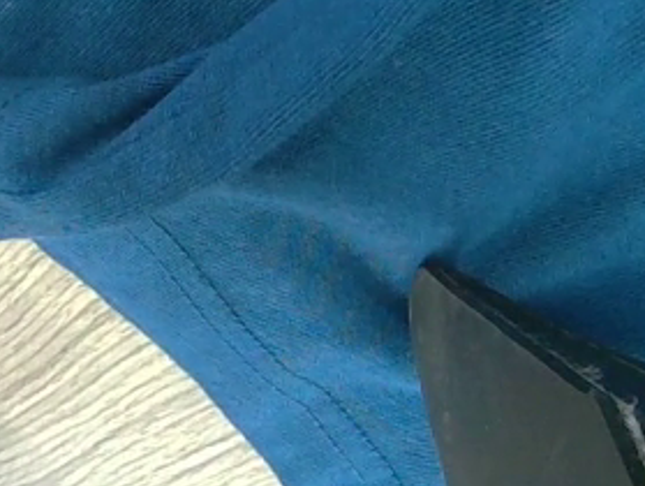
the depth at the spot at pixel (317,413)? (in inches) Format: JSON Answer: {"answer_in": 7.1}
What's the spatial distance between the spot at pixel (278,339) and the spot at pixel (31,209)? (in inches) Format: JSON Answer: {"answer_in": 2.0}
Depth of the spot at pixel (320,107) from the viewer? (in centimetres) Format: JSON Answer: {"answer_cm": 13.1}
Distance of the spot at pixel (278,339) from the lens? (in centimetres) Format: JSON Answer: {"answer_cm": 16.9}
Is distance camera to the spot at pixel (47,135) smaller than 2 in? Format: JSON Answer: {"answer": false}
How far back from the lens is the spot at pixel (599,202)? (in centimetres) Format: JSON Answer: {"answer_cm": 12.9}
